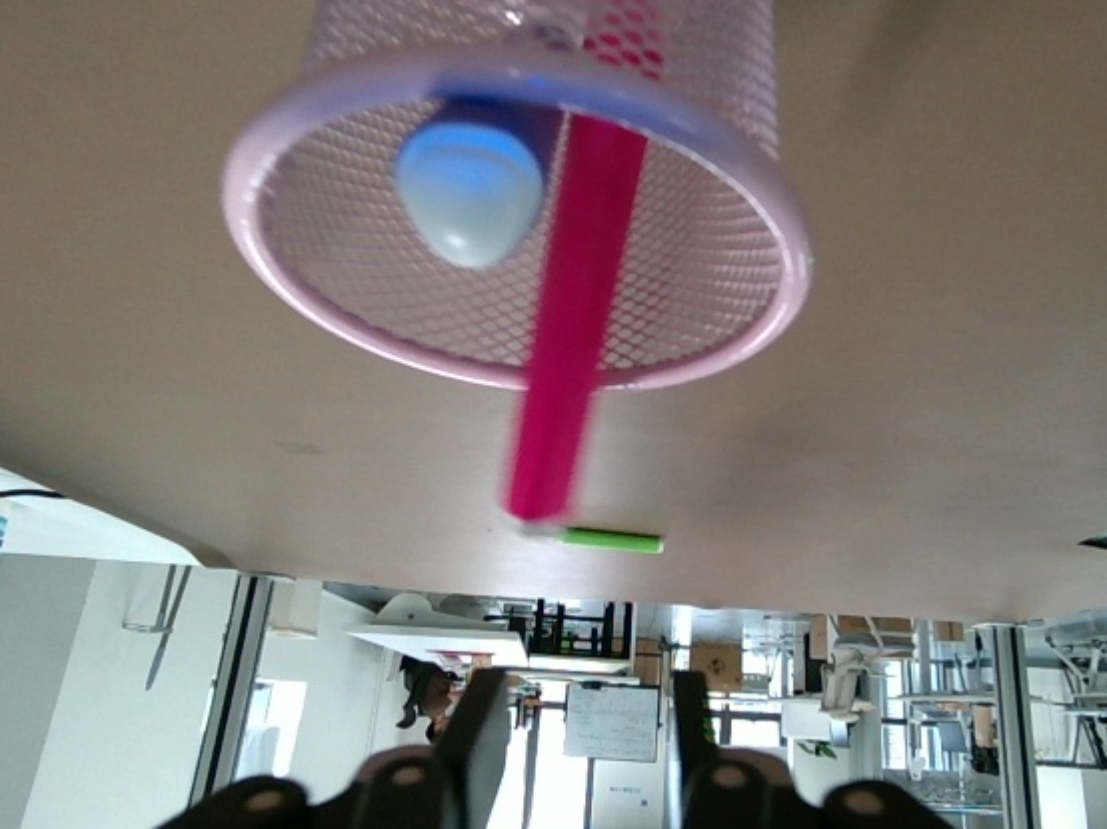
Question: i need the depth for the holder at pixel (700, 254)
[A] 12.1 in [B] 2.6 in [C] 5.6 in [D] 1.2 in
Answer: C

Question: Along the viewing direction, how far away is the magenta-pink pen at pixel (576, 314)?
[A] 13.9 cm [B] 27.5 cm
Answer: A

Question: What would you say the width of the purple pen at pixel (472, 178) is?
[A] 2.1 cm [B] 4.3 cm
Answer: A

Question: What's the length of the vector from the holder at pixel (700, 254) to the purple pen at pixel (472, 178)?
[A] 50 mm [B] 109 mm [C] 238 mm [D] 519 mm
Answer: A

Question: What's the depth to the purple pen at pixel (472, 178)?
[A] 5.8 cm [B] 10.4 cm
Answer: B

